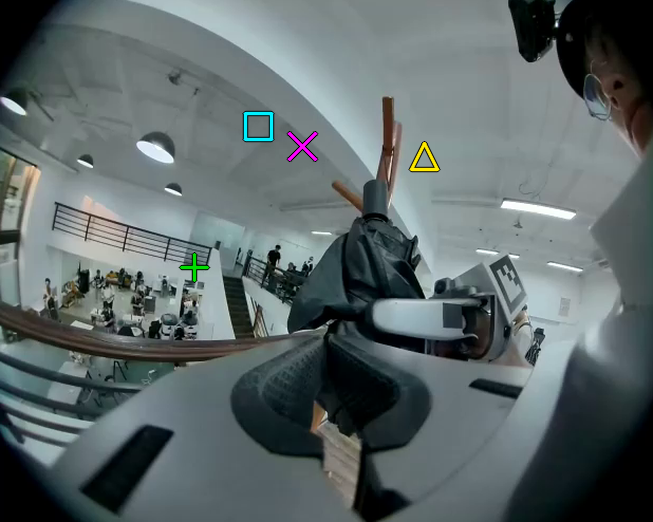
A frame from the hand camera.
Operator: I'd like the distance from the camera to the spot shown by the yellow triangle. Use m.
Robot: 2.02
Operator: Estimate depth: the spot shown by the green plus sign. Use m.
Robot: 4.60
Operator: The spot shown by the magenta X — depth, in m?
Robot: 2.68
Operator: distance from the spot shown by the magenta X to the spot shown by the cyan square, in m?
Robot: 0.93
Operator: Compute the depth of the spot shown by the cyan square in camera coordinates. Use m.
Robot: 2.26
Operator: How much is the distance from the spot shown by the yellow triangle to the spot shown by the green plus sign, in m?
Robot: 6.87
